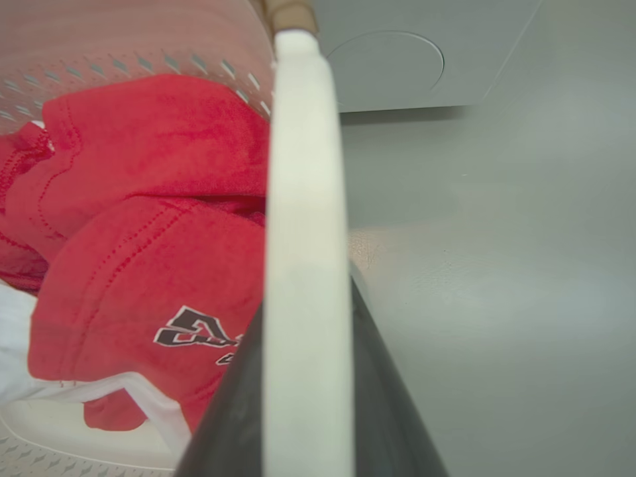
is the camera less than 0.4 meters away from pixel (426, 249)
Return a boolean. True
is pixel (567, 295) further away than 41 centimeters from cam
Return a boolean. False
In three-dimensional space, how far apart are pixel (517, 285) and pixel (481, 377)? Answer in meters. 0.093 meters.
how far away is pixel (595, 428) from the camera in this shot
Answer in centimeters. 25.4 centimeters.
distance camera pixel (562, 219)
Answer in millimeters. 304 millimeters.
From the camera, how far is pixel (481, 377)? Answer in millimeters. 286 millimeters.
